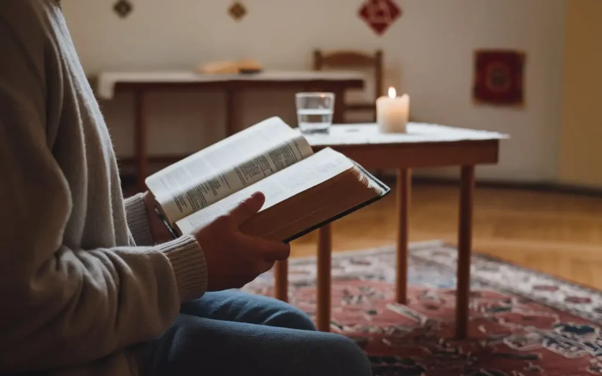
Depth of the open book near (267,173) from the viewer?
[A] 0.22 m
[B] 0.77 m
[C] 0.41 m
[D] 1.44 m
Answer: [D]
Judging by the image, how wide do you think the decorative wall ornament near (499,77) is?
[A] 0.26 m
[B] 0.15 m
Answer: [A]
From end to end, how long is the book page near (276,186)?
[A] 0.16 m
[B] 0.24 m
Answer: [B]
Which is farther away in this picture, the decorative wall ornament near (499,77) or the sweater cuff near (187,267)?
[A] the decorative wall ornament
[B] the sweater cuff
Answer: [A]
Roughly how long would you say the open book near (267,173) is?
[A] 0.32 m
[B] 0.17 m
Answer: [A]
